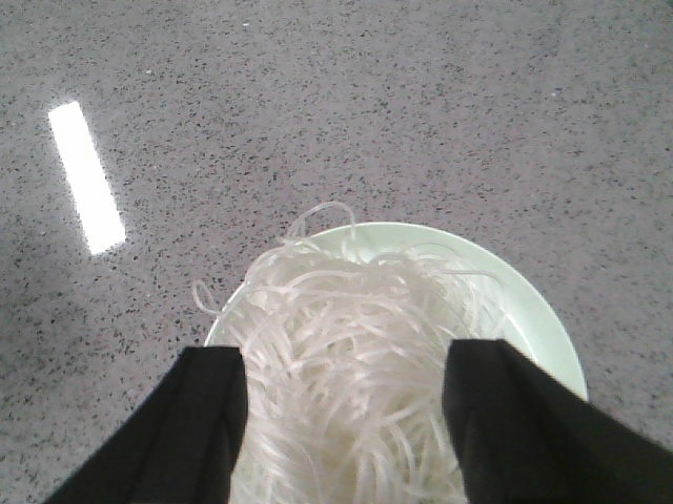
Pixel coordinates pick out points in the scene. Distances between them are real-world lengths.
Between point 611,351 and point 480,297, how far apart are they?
0.227 feet

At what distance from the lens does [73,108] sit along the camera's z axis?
1.273 ft

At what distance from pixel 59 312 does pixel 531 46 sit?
37.1 cm

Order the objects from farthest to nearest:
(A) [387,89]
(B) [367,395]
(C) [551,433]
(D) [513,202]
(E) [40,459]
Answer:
(A) [387,89]
(D) [513,202]
(E) [40,459]
(B) [367,395]
(C) [551,433]

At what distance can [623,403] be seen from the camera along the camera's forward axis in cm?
25.3

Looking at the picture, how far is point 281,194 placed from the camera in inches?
13.17

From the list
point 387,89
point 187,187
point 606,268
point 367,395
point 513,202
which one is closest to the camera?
point 367,395

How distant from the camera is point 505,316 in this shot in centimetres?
27.5

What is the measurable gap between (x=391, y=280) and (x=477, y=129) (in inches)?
6.97

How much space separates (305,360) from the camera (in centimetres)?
18.9

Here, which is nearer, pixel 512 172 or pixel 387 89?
pixel 512 172

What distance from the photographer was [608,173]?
327 mm

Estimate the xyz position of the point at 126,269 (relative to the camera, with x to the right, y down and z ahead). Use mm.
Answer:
(-124, 18, 312)

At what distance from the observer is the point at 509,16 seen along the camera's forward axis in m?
0.413

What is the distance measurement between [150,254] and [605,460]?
11.40 inches

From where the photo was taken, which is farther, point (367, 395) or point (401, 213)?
point (401, 213)

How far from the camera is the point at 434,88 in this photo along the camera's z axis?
1.234 ft

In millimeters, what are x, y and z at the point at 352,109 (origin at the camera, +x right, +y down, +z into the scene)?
(14, -93, 371)

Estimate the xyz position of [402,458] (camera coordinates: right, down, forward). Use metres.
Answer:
(0.023, 0.073, 0.174)

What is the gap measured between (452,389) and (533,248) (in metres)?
0.222

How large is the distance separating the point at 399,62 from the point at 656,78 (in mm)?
181

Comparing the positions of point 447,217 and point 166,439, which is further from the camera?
point 447,217

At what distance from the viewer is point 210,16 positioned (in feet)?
1.435
